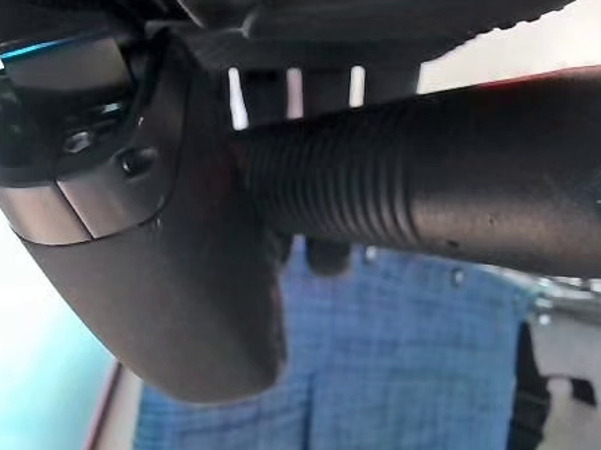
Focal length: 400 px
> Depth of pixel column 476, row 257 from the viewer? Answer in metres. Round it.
Approximately 0.07 metres
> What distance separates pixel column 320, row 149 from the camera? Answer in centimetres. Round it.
Approximately 8 centimetres
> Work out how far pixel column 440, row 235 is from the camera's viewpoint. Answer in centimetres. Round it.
Approximately 7 centimetres
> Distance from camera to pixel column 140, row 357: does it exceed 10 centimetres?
No
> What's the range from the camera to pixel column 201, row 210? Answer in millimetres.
Approximately 66 millimetres
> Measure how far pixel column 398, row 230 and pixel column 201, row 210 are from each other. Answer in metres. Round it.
Approximately 0.03 metres
